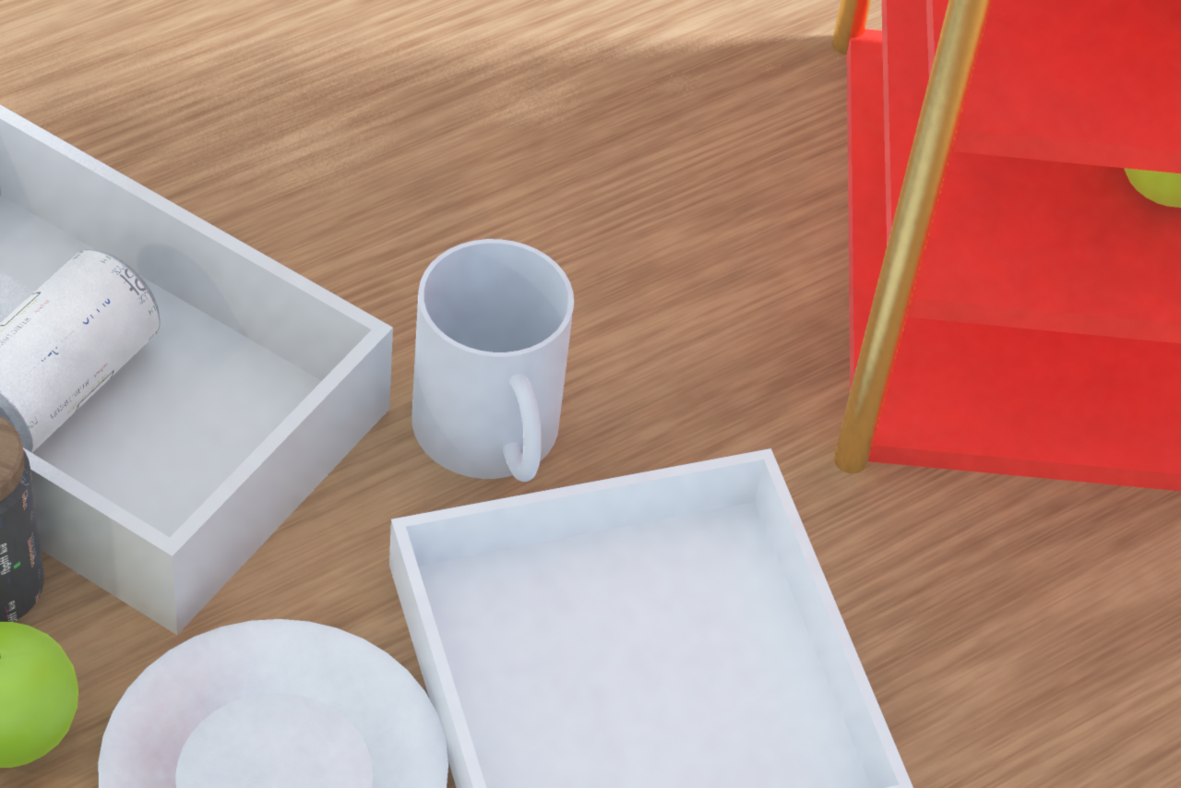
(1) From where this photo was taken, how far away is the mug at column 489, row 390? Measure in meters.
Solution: 1.51 m.
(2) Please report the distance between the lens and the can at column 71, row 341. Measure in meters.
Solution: 1.53 m.
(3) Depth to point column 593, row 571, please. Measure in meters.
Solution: 1.53 m.
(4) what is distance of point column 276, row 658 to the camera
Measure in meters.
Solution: 1.47 m.
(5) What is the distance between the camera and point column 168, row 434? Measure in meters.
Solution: 1.57 m.
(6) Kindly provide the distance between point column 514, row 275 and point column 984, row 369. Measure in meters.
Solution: 0.30 m.
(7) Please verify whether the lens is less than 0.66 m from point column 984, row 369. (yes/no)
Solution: No.
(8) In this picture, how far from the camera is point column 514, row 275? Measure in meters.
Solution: 1.56 m.
